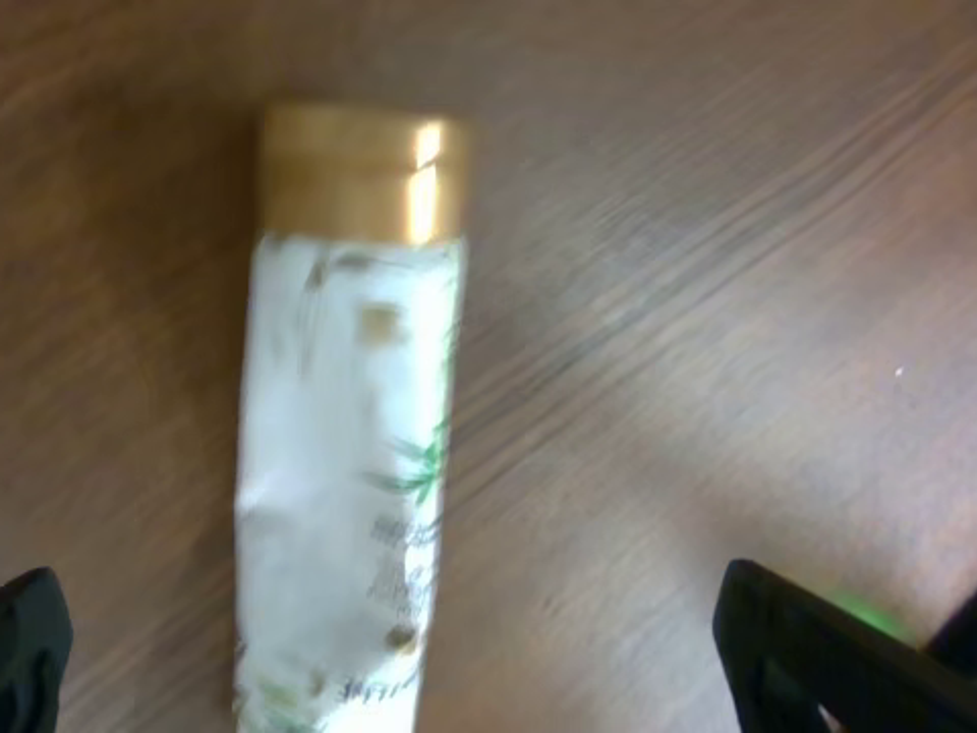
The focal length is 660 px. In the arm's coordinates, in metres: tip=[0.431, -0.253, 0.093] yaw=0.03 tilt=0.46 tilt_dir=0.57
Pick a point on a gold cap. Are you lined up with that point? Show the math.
Gold cap: at (361, 165)
Spot straight below the gripper: (280, 449)
Gap right in the image ≈ 0.015 m
Gap up in the image ≈ 0.064 m
Image right, in the arm's axes = (cos(yaw), sin(yaw)) = (cos(0.03), sin(0.03)) = (1.000, 0.030)
Image up, in the arm's axes = (-sin(yaw), cos(yaw)) = (-0.030, 1.000)
Move = gap right * image right + gap up * image up = 0.015 * (1.000, 0.030) + 0.064 * (-0.030, 1.000) = (0.013, 0.064) m
Target = tip + move = (0.431, -0.253) + (0.013, 0.064) = (0.444, -0.189) m
Distance to move = sqrt(0.013^2 + 0.064^2) = 0.065 m
Lined up (within 0.02 m)? 0.065 >= 0.02, so no
